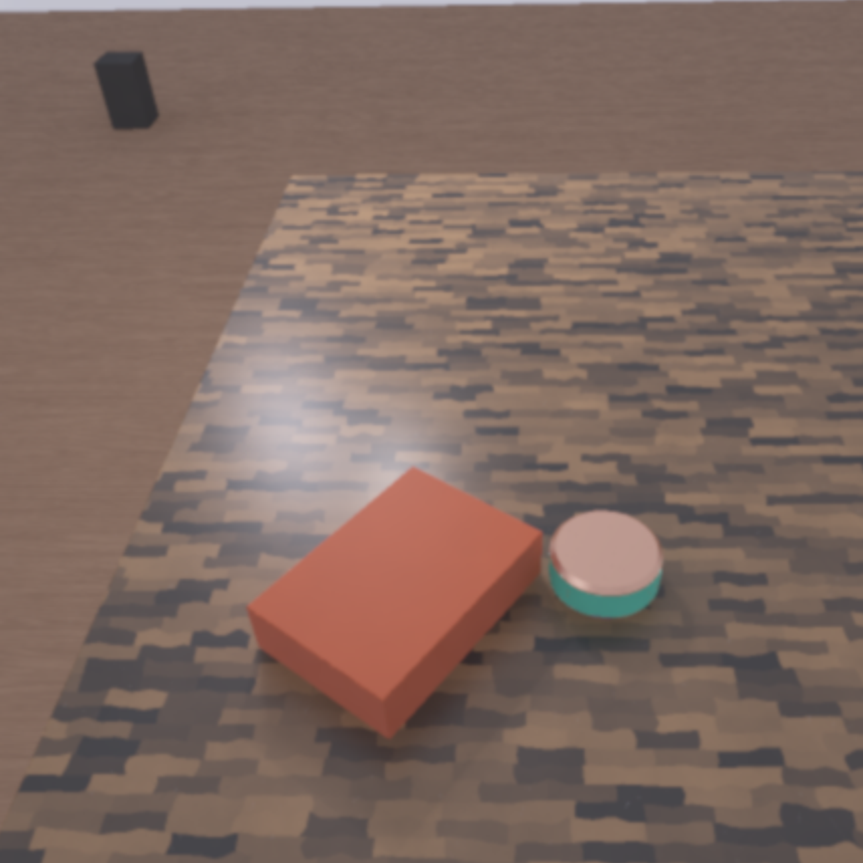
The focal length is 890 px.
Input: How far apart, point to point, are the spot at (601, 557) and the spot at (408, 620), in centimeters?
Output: 15.4 cm
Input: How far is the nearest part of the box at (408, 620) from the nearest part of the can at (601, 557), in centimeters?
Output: 0.6 cm
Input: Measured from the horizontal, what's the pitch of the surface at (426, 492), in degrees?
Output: 0 degrees
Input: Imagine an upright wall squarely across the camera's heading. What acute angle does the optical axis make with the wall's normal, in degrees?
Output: 40 degrees
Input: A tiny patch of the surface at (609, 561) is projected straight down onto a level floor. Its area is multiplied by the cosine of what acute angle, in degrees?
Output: 0 degrees
